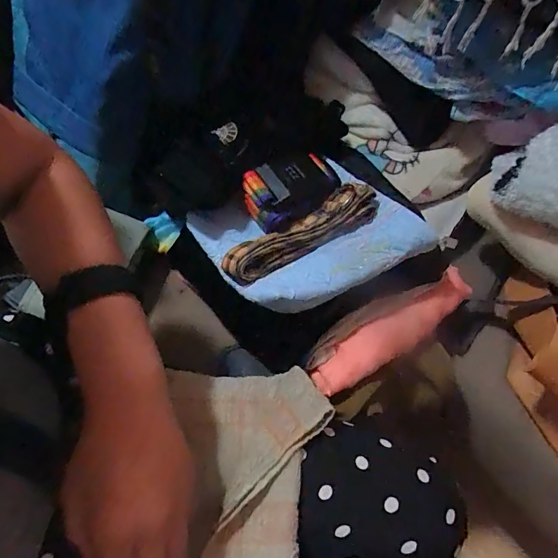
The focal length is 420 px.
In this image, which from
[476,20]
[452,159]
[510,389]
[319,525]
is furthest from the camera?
[452,159]

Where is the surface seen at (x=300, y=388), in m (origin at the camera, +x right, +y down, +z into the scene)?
(0.019, 0.095, 0.363)

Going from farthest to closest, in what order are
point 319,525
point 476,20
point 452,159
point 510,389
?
point 452,159, point 510,389, point 476,20, point 319,525

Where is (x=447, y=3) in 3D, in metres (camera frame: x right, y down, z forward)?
(0.181, -0.297, 0.449)

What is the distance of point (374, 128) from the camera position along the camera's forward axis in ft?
1.83

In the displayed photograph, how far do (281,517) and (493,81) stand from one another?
0.49 m

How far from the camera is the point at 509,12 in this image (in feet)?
1.30

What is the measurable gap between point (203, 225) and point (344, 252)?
0.586 feet

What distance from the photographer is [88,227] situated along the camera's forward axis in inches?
12.04

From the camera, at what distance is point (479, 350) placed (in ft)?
1.69

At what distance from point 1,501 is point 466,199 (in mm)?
562

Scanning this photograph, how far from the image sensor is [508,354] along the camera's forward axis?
1.638 ft

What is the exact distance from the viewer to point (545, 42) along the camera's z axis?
394 millimetres

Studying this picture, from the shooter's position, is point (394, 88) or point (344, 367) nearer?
point (344, 367)

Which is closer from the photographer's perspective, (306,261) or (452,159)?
(306,261)

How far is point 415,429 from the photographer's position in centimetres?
43.7

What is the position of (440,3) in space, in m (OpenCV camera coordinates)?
(0.176, -0.300, 0.453)

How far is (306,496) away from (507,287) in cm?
36.7

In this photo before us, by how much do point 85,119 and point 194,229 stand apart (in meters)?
0.19

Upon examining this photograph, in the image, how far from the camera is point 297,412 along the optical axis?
344mm

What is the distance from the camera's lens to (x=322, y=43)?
52.0 centimetres

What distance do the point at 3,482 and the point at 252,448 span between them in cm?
16.6
